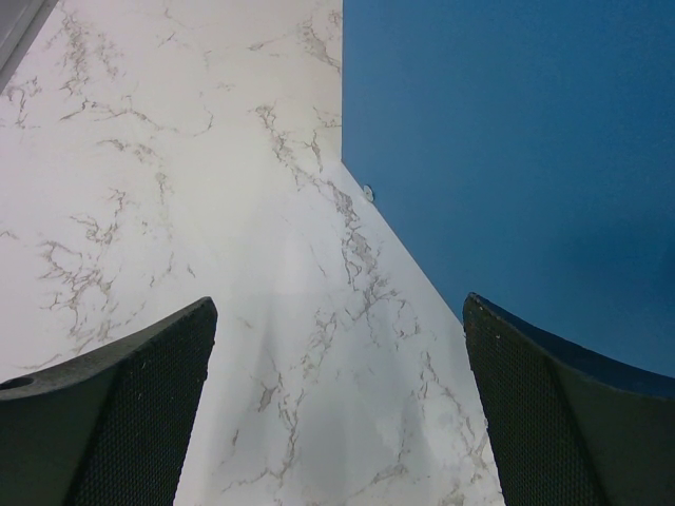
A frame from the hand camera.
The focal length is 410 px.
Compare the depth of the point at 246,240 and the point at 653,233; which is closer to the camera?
the point at 653,233

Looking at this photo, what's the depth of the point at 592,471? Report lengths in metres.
around 0.074 m

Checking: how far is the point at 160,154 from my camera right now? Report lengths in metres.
around 0.273 m

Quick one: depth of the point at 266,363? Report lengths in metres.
around 0.207 m

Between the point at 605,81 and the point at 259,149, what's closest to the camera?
the point at 605,81

